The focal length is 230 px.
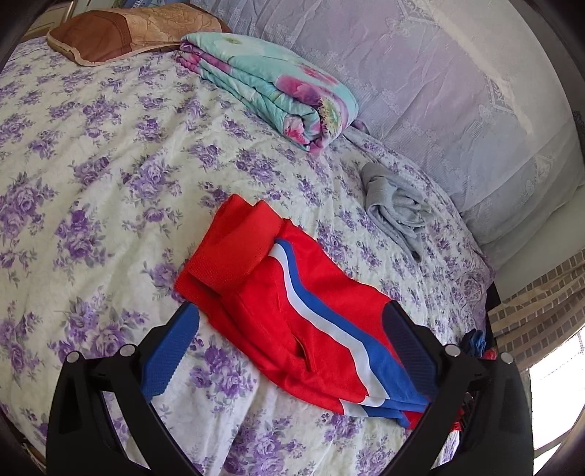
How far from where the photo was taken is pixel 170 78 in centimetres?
29.5

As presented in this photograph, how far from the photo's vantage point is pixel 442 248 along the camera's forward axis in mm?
688

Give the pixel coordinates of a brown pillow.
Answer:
(124, 33)

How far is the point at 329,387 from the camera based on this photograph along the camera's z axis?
0.549 ft

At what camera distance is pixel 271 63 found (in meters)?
0.38

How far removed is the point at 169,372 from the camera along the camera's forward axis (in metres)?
0.07

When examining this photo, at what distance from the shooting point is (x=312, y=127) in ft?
1.29

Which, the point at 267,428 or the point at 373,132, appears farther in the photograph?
the point at 373,132

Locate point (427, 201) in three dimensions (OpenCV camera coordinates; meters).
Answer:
(0.485, -0.141, 0.681)

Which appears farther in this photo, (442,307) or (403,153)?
(403,153)

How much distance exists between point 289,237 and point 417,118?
74.3 centimetres

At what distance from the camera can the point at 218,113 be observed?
311mm

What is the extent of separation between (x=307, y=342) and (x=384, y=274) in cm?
26.1

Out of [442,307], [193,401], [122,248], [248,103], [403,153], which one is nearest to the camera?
[193,401]

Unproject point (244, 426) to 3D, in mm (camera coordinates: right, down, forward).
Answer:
(-38, 153, 136)

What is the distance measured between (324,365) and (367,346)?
3.16 inches

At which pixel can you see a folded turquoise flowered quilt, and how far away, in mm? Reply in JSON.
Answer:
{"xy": [270, 84], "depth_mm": 372}

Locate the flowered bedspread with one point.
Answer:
(91, 182)

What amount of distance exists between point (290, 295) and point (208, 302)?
87 millimetres

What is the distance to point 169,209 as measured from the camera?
0.612ft
